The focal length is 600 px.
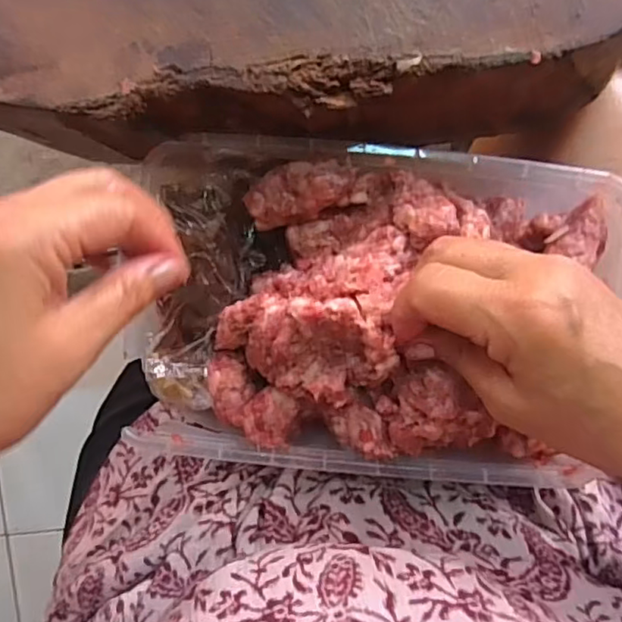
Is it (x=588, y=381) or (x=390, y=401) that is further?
(x=390, y=401)

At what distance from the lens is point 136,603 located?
12.32 inches

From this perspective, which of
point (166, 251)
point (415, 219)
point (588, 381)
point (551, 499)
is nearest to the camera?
point (588, 381)

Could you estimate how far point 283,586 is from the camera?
0.806 feet

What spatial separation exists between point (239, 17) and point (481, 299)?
0.162 m

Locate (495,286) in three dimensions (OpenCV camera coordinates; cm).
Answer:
(7.0, -0.9, 22.8)

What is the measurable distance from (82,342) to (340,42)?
0.168 m

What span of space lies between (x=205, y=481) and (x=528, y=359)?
205mm

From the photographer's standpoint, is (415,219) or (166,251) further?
(415,219)

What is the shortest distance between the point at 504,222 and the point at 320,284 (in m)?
0.105

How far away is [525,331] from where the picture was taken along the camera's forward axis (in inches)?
8.60

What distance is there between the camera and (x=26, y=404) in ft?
0.683

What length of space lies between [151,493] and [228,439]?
0.256 feet

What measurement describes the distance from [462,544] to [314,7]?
0.265 metres

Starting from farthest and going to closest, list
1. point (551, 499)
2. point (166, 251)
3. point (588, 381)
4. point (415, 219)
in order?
point (551, 499)
point (415, 219)
point (166, 251)
point (588, 381)

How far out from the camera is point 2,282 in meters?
0.199

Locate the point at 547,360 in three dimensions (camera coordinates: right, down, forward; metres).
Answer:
(0.086, 0.018, 0.219)

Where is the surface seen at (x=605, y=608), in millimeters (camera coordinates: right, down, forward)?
(137, 139, 276)

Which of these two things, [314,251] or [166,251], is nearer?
[166,251]

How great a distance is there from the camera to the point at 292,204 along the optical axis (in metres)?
0.314

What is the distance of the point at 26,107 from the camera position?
0.893ft

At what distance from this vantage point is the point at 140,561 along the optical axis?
331 mm

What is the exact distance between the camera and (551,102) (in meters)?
0.317
